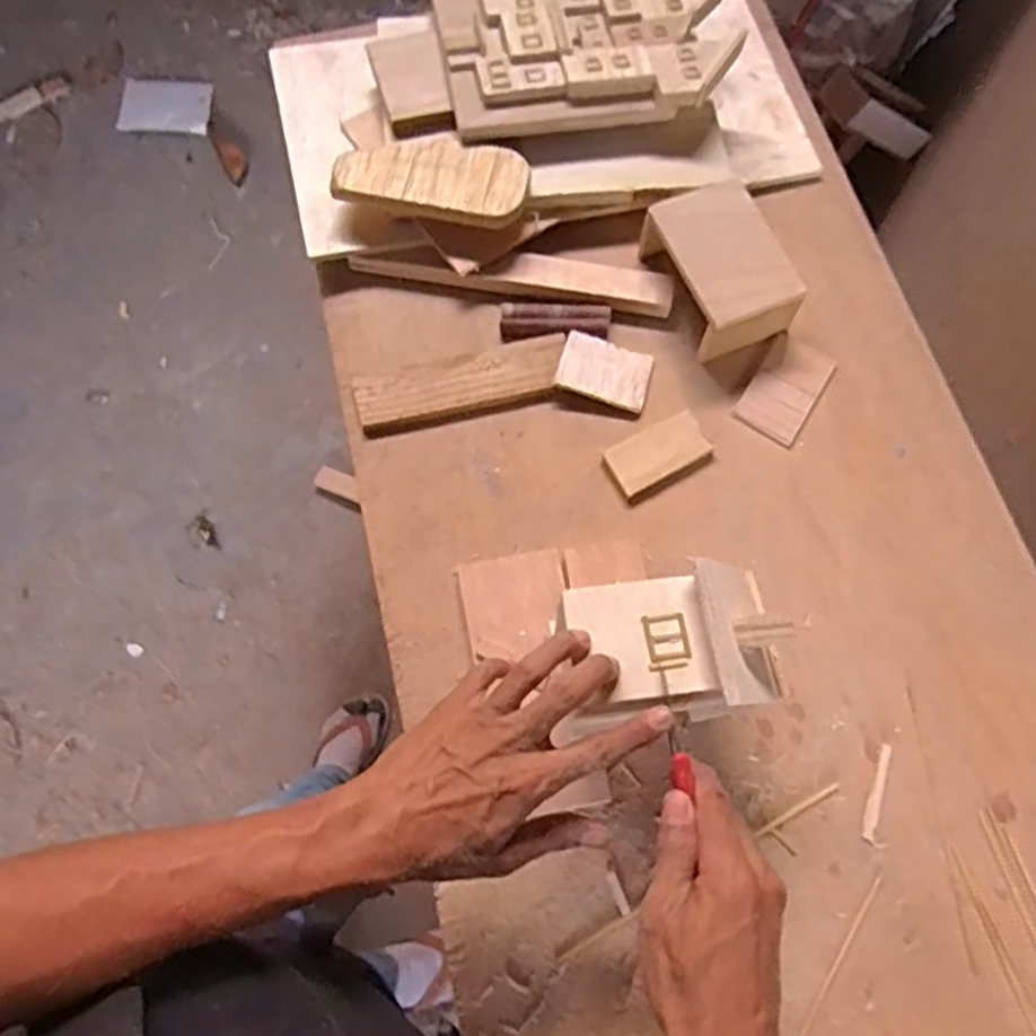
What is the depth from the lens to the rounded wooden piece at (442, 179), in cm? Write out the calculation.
Edges: (333, 164), (527, 192)
Physical size across the view ≈ 17.5 cm
Size in the image = √((527 - 333)² + (192 - 164)²) = 196 px
Focal length ≈ 800 px
Distance from the camera = focal length · physical size / size in the image = 800 · 17.5 / 196 = 71.4 cm
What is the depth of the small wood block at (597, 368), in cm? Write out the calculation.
Edges: (559, 357), (648, 387)
Physical size across the view ≈ 8.2 cm
Size in the image = √((648 - 559)² + (387 - 357)²) = 94 px
Distance from the camera = focal length · physical size / size in the image = 800 · 8.2 / 94 = 69.8 cm
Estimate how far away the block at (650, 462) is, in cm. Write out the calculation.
Edges: (613, 479), (700, 429)
Physical size across the view ≈ 8.5 cm
Size in the image = √((700 - 613)² + (479 - 429)²) = 100 px
Distance from the camera = focal length · physical size / size in the image = 800 · 8.5 / 100 = 68.0 cm
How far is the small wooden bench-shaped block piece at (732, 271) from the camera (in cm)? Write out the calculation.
Edges: (678, 195), (763, 341)
Physical size across the view ≈ 14.9 cm
Size in the image = √((763 - 678)² + (341 - 195)²) = 169 px
Distance from the camera = focal length · physical size / size in the image = 800 · 14.9 / 169 = 70.5 cm
